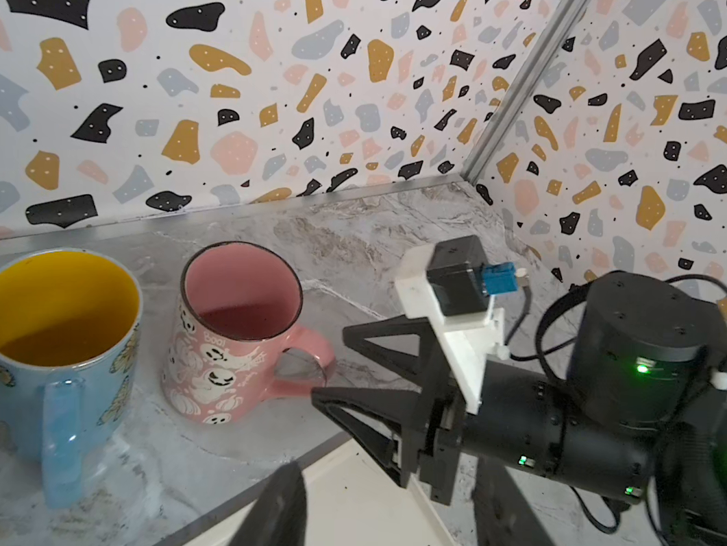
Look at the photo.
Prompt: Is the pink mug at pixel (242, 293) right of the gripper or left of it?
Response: Hmm, left.

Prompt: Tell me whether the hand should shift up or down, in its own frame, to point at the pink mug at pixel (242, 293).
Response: In the gripper frame, pointing straight at the pink mug at pixel (242, 293) requires the gripper to move down.

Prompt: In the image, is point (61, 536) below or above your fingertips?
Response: In the image, point (61, 536) is below the fingertips.

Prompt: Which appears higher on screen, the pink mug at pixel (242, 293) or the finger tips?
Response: In the photo, the pink mug at pixel (242, 293) appears higher than the finger tips.

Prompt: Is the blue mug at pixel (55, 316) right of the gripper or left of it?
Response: Hmm, left.

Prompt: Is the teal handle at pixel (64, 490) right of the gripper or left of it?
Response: Hmm, left.

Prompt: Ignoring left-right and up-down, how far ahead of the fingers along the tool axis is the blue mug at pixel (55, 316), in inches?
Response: About 8 in along the axis.

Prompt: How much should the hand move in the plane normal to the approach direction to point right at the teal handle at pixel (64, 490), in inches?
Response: Move the gripper 7 in left and 6 in down.

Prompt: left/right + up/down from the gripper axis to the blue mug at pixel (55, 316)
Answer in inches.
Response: To center the blue mug at pixel (55, 316) on the tool axis, the gripper moves 9 in left and 4 in down.

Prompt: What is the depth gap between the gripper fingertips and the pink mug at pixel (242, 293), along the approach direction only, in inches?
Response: About 10 in along the axis.

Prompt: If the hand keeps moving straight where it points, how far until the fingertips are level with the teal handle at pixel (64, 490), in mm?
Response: 107 mm from the fingertips.

